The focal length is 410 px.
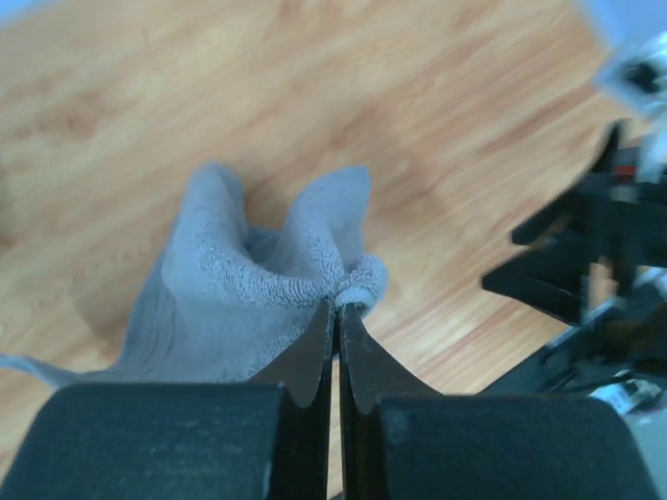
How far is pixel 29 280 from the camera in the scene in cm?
47.0

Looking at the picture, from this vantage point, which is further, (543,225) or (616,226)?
(543,225)

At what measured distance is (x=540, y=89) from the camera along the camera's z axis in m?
0.556

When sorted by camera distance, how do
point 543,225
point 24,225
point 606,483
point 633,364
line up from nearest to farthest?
point 606,483, point 543,225, point 633,364, point 24,225

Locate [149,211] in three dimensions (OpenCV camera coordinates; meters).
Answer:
(-0.232, -0.050, 0.490)

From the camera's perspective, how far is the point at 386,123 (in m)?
0.530

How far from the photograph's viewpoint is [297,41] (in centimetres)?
52.8

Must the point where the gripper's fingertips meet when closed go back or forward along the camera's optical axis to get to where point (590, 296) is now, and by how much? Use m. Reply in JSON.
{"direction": "forward", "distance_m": 0.101}

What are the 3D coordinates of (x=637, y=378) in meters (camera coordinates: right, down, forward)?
(0.318, 0.135, 0.430)

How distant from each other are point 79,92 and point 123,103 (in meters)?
0.054

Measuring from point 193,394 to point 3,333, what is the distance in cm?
57.6

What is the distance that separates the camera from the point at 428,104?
0.538 m

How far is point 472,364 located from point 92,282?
475 mm

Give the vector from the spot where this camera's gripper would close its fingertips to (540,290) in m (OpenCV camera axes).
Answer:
(0.136, 0.005, 0.123)

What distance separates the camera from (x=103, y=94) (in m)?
0.498

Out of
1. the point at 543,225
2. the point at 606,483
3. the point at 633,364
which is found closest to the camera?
the point at 606,483

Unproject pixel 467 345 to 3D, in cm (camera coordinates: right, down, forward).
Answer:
(16.1, 11.7, 51.6)

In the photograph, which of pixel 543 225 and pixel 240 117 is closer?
pixel 543 225

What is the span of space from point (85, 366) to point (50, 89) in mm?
339

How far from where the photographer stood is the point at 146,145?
0.497m

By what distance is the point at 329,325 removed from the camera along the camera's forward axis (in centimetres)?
11.5

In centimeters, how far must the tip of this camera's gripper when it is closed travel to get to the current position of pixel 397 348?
37.8

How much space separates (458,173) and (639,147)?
298 mm

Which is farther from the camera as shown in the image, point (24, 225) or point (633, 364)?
point (24, 225)

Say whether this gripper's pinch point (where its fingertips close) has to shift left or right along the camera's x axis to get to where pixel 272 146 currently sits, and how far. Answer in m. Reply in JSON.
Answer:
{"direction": "left", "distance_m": 0.085}

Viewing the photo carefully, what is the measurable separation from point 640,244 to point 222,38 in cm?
51.2

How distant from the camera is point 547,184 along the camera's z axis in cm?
54.5
